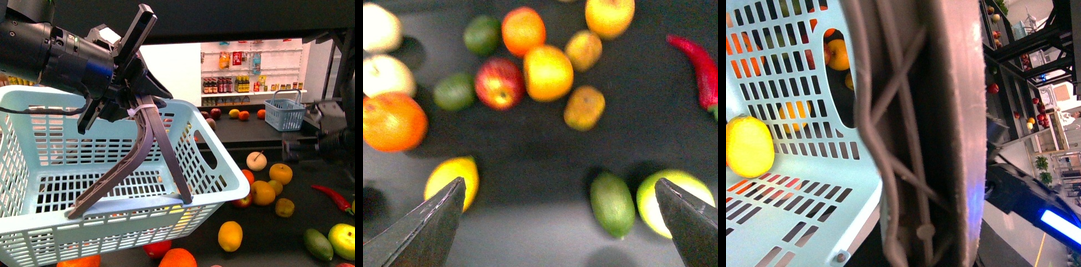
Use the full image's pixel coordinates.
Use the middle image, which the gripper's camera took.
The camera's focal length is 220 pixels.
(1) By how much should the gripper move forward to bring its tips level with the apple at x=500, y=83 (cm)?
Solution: About 22.6 centimeters
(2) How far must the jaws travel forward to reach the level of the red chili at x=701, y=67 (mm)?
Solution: About 268 millimeters
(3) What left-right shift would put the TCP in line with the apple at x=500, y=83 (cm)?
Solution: Left 6.5 centimeters
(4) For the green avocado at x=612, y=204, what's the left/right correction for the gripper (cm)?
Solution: Right 7.5 centimeters
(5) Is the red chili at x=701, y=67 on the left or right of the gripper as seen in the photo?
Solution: Right
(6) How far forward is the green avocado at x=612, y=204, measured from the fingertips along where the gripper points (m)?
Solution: About 0.105 meters
